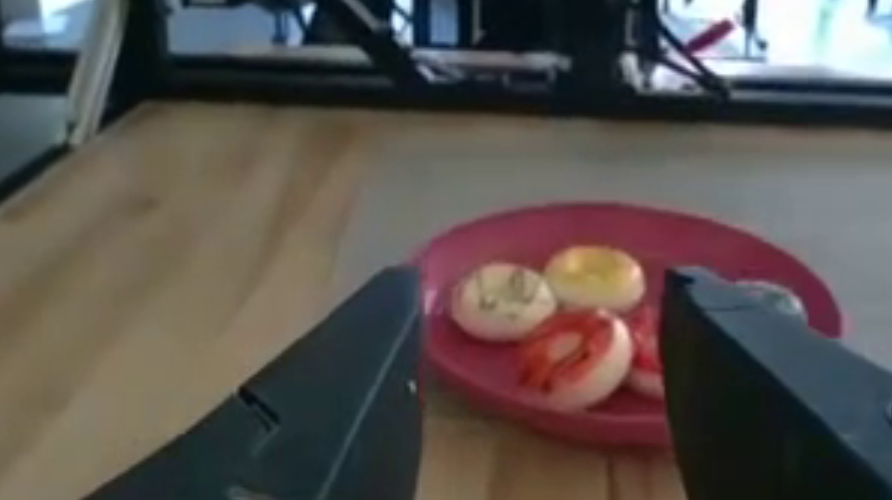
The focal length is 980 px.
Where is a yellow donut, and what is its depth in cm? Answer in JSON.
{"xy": [597, 276], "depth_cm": 46.5}
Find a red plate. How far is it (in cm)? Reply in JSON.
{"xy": [669, 238], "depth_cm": 51.8}
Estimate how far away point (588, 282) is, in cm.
46.0
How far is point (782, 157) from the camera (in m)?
0.696
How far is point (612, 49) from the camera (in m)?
0.755
